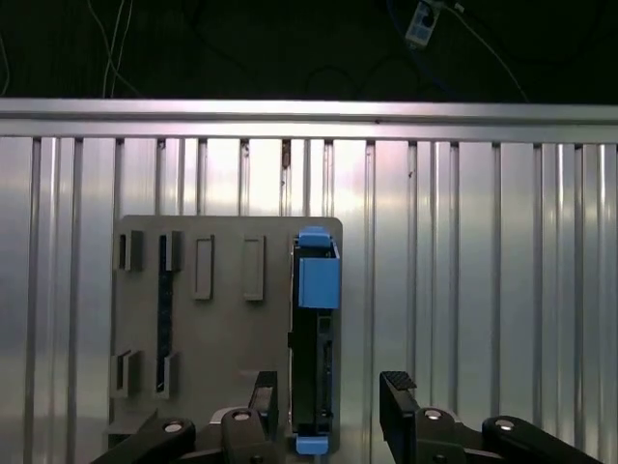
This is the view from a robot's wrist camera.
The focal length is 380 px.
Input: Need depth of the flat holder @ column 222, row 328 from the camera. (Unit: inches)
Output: 13.9 inches
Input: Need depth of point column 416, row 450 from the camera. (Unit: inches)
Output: 3.7 inches
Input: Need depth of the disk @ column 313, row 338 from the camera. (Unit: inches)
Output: 8.1 inches
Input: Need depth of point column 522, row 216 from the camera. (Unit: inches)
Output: 14.3 inches
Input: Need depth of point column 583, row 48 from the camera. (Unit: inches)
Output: 47.4 inches
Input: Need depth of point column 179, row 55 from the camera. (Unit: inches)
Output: 48.1 inches
